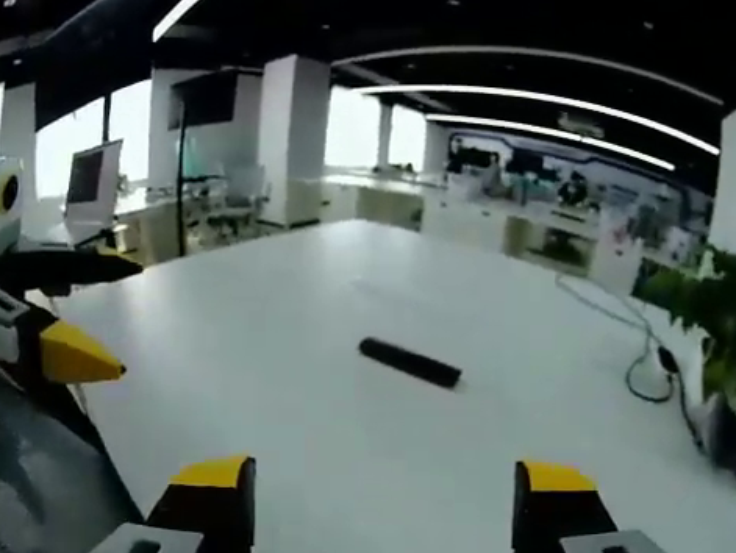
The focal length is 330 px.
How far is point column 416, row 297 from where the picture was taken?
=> I'd estimate 68.2 cm.
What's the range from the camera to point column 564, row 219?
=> It's about 266.5 cm away.
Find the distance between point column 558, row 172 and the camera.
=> Approximately 414.5 cm.
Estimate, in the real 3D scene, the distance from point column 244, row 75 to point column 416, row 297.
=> ~450.2 cm
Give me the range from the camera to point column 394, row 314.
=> 60.2 cm or so.
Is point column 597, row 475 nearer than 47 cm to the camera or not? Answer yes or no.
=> yes
